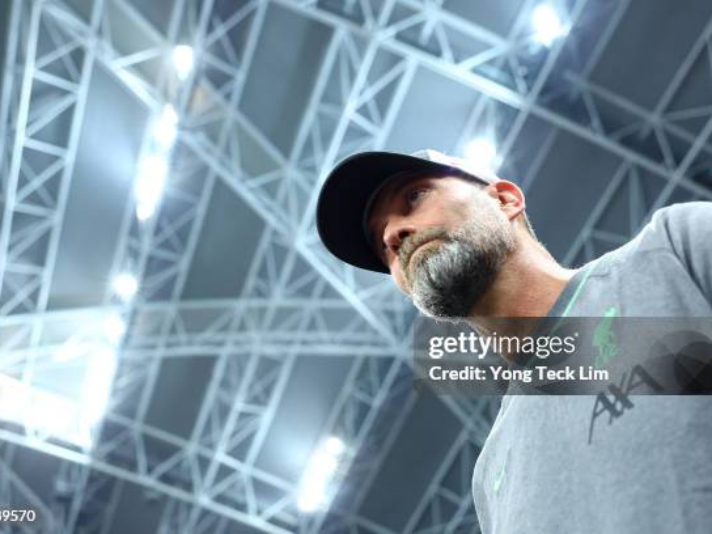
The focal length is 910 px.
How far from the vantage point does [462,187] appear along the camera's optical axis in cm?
204

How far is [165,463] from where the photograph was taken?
1482 cm

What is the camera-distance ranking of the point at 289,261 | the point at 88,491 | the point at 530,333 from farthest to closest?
1. the point at 88,491
2. the point at 289,261
3. the point at 530,333

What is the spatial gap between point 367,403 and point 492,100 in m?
5.13

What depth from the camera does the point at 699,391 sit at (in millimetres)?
1431

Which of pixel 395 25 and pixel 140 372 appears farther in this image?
pixel 140 372

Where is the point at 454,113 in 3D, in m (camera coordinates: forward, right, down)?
(11.61, 1.25, -1.95)

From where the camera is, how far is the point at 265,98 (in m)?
11.9

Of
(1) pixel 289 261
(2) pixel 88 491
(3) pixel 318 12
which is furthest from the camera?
(2) pixel 88 491

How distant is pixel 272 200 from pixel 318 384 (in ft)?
11.5

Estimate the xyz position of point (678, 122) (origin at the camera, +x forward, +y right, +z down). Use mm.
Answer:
(11031, 3877, -1738)

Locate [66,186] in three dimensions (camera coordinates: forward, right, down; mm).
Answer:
(12983, -4144, -1151)

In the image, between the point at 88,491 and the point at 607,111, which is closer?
the point at 607,111

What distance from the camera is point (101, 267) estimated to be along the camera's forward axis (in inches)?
539

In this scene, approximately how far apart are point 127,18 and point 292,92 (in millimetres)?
2280

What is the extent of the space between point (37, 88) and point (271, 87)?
324cm

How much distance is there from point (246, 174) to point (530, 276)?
1053 centimetres

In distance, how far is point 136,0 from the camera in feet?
37.4

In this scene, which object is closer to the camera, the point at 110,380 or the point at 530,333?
the point at 530,333

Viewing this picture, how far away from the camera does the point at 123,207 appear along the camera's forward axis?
1307 cm

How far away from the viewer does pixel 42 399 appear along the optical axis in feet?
47.9

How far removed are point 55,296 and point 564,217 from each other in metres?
7.71

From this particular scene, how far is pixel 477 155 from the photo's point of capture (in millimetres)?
11549
